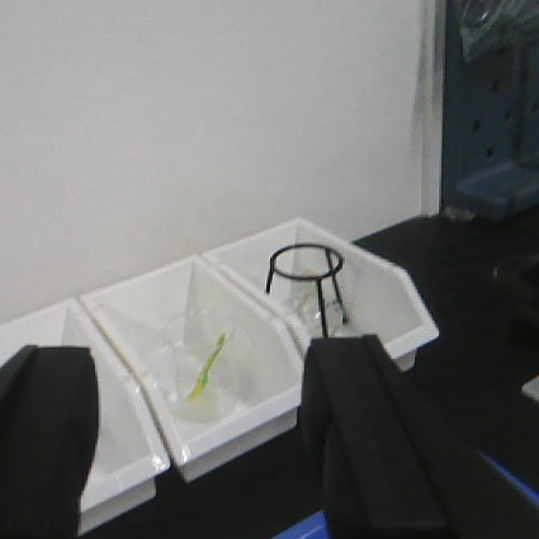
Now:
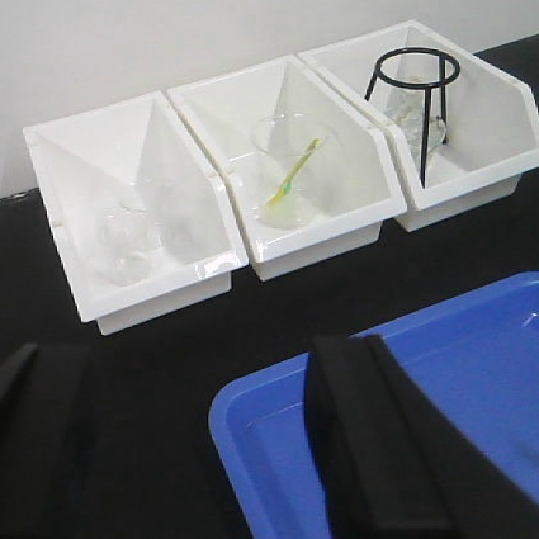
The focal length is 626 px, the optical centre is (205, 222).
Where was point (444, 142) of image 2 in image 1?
[344, 322]
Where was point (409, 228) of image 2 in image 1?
hidden
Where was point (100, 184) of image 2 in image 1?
hidden
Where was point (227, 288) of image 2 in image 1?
[152, 495]
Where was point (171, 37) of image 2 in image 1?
[84, 246]
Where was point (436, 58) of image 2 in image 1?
[323, 251]
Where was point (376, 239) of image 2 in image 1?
[295, 424]
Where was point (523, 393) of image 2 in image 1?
out of view
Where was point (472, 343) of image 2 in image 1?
hidden
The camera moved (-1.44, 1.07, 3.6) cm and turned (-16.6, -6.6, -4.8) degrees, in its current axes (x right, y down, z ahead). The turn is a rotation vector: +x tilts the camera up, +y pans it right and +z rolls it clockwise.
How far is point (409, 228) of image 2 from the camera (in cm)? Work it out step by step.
Same point in image 1: hidden, so can't triangulate
Depth: about 62.7 cm
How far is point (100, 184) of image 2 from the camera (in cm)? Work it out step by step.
Same point in image 1: hidden, so can't triangulate
Depth: about 69.9 cm
